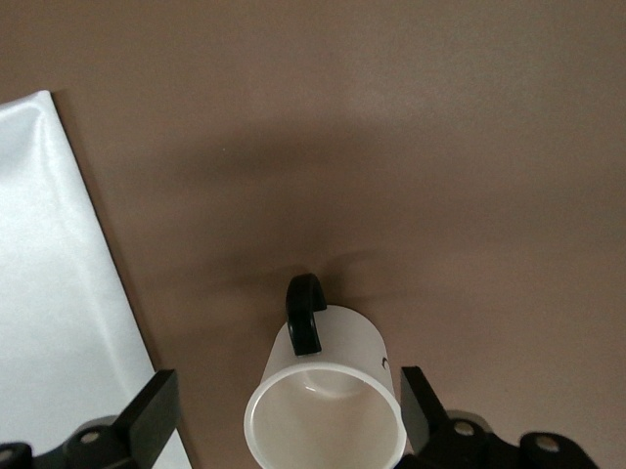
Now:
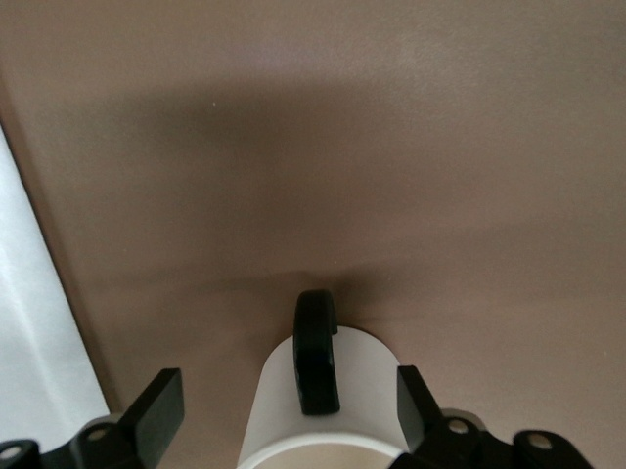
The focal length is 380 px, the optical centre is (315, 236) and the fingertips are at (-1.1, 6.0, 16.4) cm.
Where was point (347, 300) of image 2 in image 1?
[334, 284]
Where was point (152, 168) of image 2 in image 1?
[183, 198]
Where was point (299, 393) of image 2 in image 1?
[293, 344]
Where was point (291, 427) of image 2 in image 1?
[287, 364]
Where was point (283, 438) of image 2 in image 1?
[280, 370]
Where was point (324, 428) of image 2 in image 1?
[309, 361]
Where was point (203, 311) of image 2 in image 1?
[226, 301]
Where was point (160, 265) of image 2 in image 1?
[193, 269]
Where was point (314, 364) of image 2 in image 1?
[301, 318]
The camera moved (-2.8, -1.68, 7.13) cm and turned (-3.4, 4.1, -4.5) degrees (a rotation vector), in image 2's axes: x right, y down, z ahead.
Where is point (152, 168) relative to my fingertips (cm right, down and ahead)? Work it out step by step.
In image 1: (183, 198)
Lens distortion: small
Without the rotation = (183, 198) rotated by (3.4, -4.1, 4.5) degrees = (155, 162)
Shift in y = 162 - 168 = -6 px, too small to triangulate
Depth ≈ 19.7 cm
Right of the camera = (x - centre x) × depth / focal length = (152 - 315) × 19.7 / 380 = -8.5 cm
Down from the camera = (y - centre y) × depth / focal length = (168 - 236) × 19.7 / 380 = -3.5 cm
Offset = (right, down, depth) - fingertips = (-8.5, -3.5, 19.7) - (-1.1, 6.0, 16.4) = (-7.4, -9.5, 3.3) cm
Between the fingers? no
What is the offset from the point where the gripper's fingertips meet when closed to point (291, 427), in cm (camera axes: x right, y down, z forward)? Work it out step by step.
In image 1: (287, 364)
Lens distortion: small
Without the rotation = (287, 364) rotated by (3.4, -4.1, 4.5) degrees = (251, 337)
Shift in y = 337 - 427 = -90 px
Pixels from centre = 337 - 236 = 101 px
Depth = (focal length × move down - pixels from centre × move ahead) / shift = (380 × (-1.68) - 101 × 7.13) / (-90) = (-638.4 - 720.13) / (-90) = -1358.53 / (-90) = 15.1 cm
Right of the camera = (x - centre x) × depth / focal length = (291 - 315) × 15.1 / 380 = -1.0 cm
Down from the camera = (y - centre y) × depth / focal length = (427 - 236) × 15.1 / 380 = 7.6 cm
Offset = (right, down, depth) - fingertips = (-1.0, 7.6, 15.1) - (-1.1, 6.0, 16.4) = (0.1, 1.6, -1.3) cm
Between the fingers? maybe
